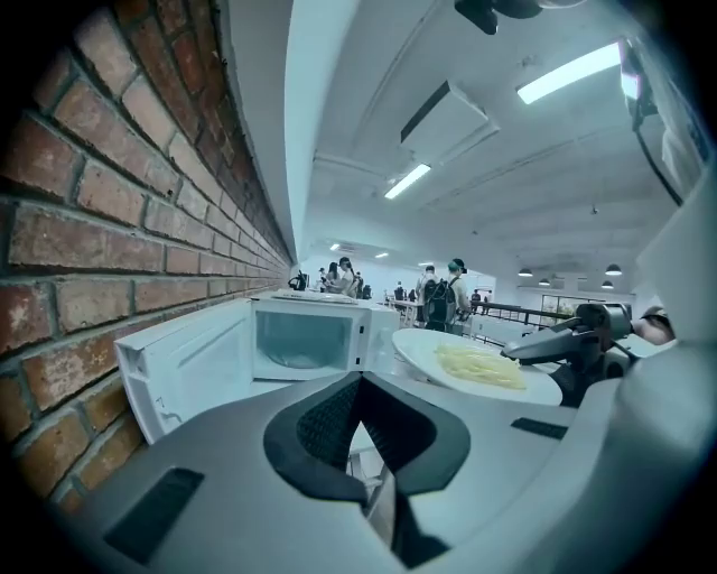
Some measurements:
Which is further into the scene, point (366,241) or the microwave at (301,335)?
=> Point (366,241)
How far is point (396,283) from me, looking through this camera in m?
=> Roughly 4.56 m
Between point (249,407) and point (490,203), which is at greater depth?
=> Point (490,203)
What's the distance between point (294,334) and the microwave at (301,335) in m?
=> Roughly 0.03 m
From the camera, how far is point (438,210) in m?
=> Roughly 3.78 m
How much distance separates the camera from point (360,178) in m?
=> Roughly 2.77 m
